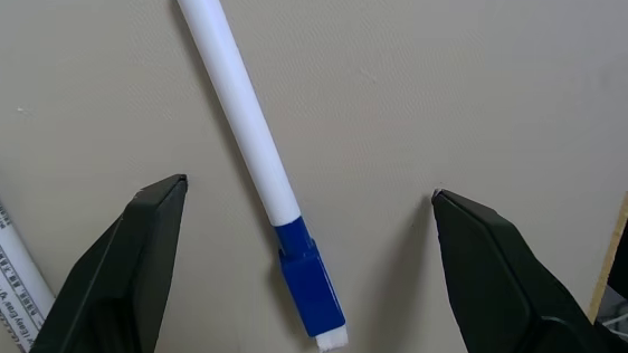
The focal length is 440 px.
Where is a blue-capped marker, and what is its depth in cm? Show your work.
Position in the image: (254, 146)
Endpoints: (243, 157), (275, 145)
Span in pixels = √((275 − 243)² + (157 − 145)²) = 34 px
Physical span ≈ 1.0 cm
Distance from the camera = focal length × physical span ÷ span in pixels = 440 × 1.0 ÷ 34 = 12.9 cm
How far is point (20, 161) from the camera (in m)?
0.14
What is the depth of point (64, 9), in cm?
12.9
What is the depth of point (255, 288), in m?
0.15
